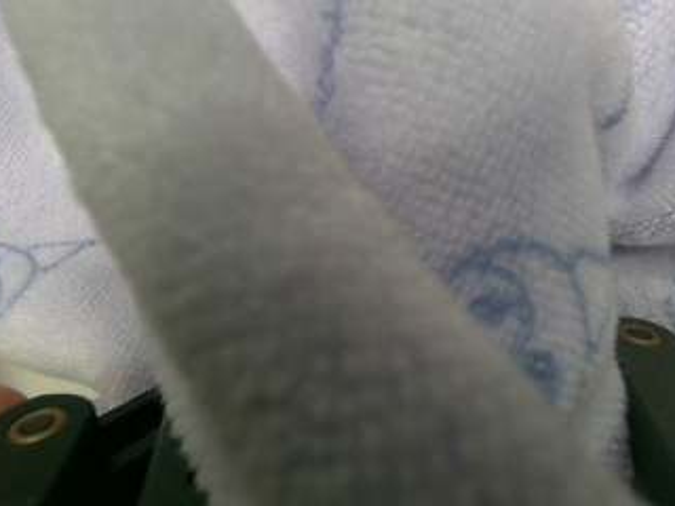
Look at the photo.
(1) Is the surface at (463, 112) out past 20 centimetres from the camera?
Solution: No
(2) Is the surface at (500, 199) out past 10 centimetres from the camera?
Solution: No
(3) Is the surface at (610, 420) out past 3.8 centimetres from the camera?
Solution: Yes
